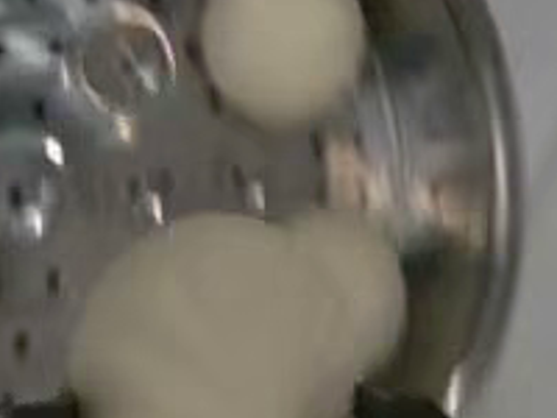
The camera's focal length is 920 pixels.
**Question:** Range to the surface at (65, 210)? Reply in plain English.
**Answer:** In camera coordinates, the surface at (65, 210) has a depth of 36.6 centimeters.

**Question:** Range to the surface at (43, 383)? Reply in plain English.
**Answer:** In camera coordinates, the surface at (43, 383) has a depth of 36.0 centimeters.

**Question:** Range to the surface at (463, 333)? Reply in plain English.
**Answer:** In camera coordinates, the surface at (463, 333) has a depth of 40.3 centimeters.

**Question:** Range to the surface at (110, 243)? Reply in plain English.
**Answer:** In camera coordinates, the surface at (110, 243) has a depth of 37.6 centimeters.

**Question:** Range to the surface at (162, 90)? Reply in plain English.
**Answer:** In camera coordinates, the surface at (162, 90) has a depth of 39.1 centimeters.

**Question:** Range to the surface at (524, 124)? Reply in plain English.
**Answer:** In camera coordinates, the surface at (524, 124) has a depth of 71.8 centimeters.

